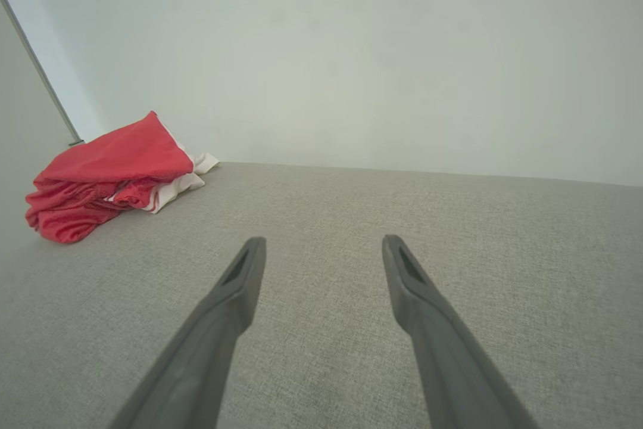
the red fabric distance from lens = 39.5 cm
the red fabric est. width = 10.9 cm
the red fabric actual length = 21.9 cm
